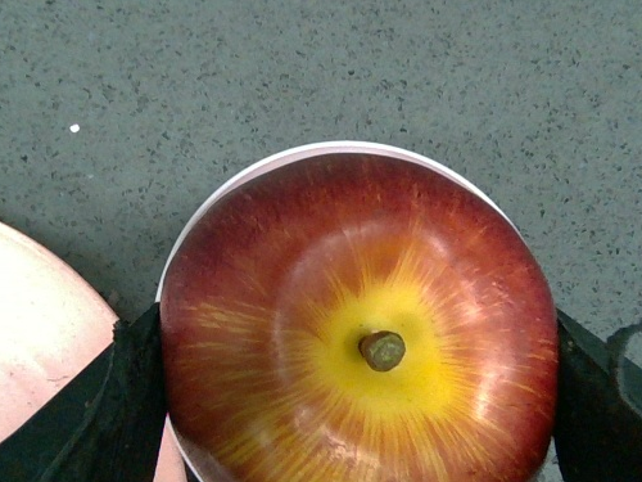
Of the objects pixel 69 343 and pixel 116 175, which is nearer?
pixel 69 343

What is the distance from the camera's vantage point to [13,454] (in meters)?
0.062

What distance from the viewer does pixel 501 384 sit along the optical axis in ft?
0.264

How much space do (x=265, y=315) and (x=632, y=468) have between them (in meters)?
0.057

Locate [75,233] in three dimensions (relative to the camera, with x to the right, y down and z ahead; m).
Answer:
(-0.092, -0.003, 0.188)

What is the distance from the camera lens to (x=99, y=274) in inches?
7.26

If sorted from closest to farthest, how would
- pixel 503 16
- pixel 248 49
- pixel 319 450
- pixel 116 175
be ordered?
1. pixel 319 450
2. pixel 116 175
3. pixel 248 49
4. pixel 503 16

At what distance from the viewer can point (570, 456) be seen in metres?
0.088

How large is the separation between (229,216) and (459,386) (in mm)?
46

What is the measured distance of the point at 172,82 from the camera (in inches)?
8.64

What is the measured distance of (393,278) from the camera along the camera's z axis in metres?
0.082

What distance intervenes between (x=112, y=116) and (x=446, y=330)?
0.586ft

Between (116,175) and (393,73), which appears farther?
(393,73)

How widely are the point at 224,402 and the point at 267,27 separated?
20.4 centimetres

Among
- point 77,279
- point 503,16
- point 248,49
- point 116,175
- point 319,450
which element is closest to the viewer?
point 319,450

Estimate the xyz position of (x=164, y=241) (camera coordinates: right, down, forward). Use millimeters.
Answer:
(-59, 0, 193)

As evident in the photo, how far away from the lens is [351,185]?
0.085 meters

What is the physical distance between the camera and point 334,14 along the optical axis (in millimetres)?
247

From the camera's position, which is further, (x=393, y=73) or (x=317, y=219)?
(x=393, y=73)

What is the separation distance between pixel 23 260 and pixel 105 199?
45 millimetres

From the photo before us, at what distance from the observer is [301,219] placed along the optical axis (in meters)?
0.082

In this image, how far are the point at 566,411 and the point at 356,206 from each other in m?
0.050

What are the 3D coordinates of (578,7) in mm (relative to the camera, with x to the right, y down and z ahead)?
(136, -124, 271)
